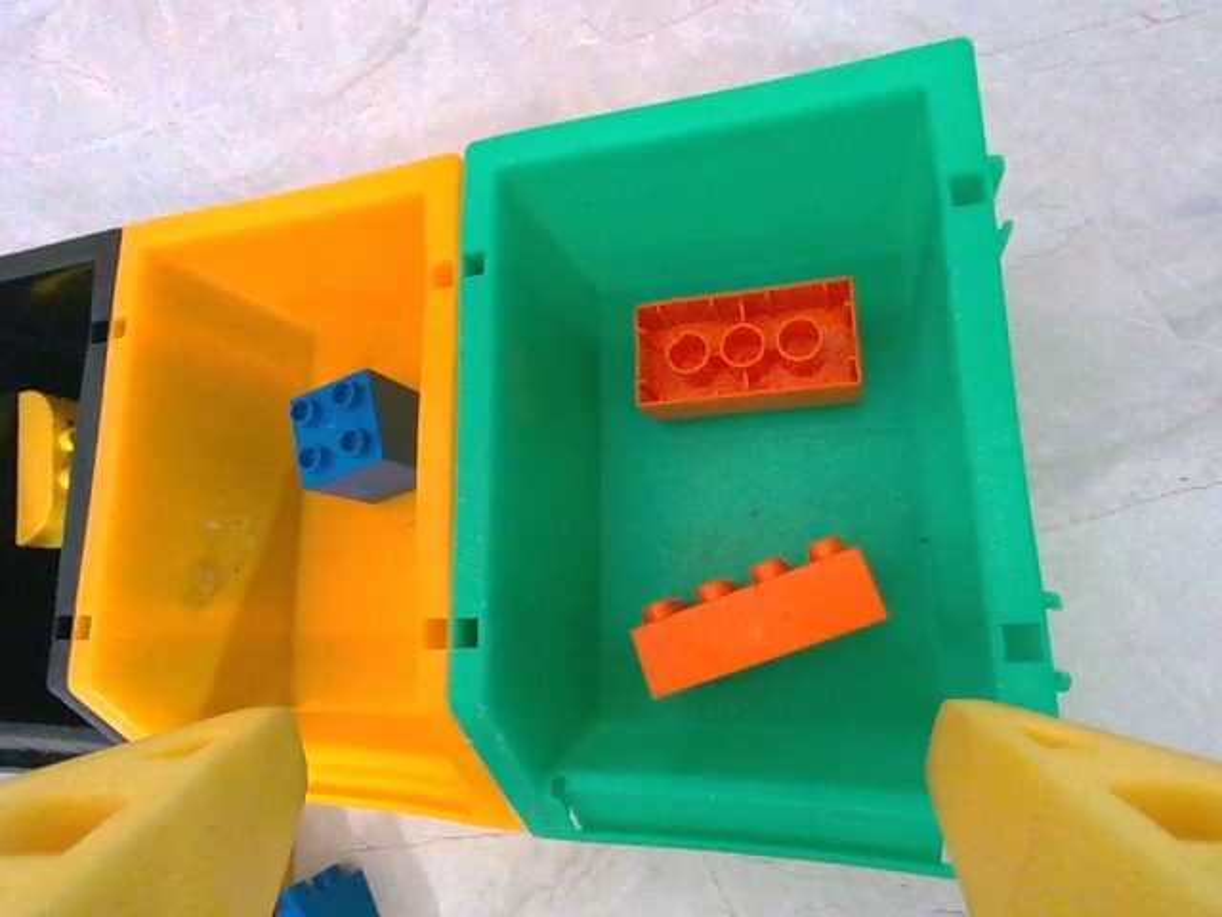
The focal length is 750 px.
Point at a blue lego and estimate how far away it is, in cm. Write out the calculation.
Position in the image: (354, 432)
Edges: (354, 373), (354, 499)
Apparent span = 499 - 373 = 126 px
True span ≈ 4.3 cm
Distance = focal length · true span / apparent span = 750 · 4.3 / 126 = 25.6 cm
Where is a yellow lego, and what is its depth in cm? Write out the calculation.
Position in the image: (42, 469)
Edges: (42, 547), (46, 396)
Apparent span = √((46 - 42)² + (547 - 396)²) = 151 px
True span ≈ 6.0 cm
Distance = focal length · true span / apparent span = 750 · 6.0 / 151 = 29.8 cm
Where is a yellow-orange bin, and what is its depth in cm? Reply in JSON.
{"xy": [212, 633], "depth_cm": 24.3}
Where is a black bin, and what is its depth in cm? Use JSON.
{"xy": [48, 308], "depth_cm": 27.3}
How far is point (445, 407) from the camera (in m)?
0.184
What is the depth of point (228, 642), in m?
0.248
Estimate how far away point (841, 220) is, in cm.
20.3
